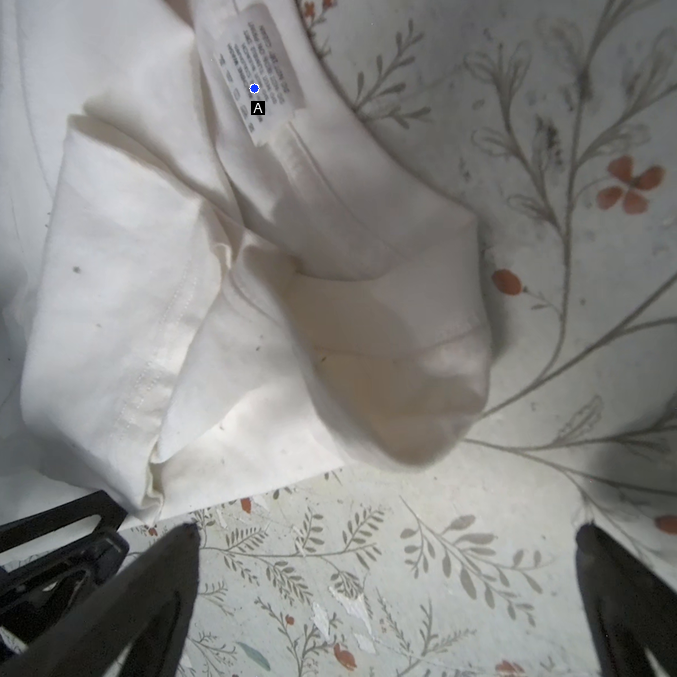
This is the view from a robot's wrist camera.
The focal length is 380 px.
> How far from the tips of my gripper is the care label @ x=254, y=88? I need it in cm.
13.0
